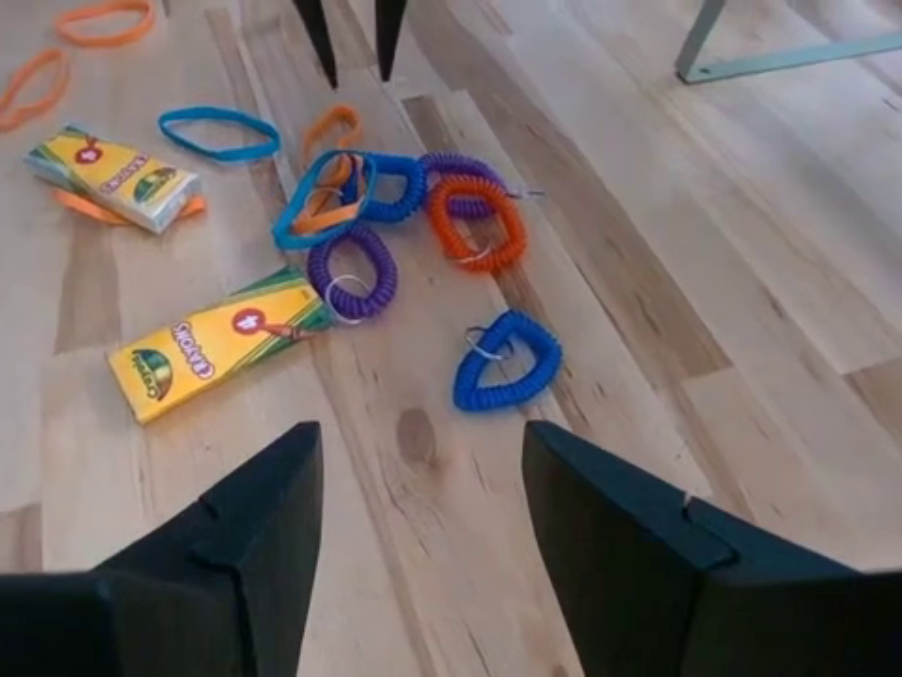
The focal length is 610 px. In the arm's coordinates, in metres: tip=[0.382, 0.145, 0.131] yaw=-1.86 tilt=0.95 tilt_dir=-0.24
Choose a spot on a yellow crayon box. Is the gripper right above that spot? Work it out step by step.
Yellow crayon box: at (196, 354)
Spot straight below the gripper: (431, 598)
Error right in the picture ≈ -0.099 m
Error up in the picture ≈ 0.098 m
Picture right, in the arm's axes = (cos(yaw), sin(yaw)) = (cos(-1.86), sin(-1.86)) = (-0.285, -0.958)
Picture up, in the arm's axes = (-sin(yaw), cos(yaw)) = (0.958, -0.285)
Move = error right × picture right + error up × picture up = -0.099 × (-0.285, -0.958) + 0.098 × (0.958, -0.285) = (0.122, 0.067) m
Target = tip + move = (0.382, 0.145) + (0.122, 0.067) = (0.504, 0.212) m
Distance to move = √(0.122² + 0.067²) = 0.139 m
Lined up (within 0.02 m)? 0.139 ≥ 0.02, so no
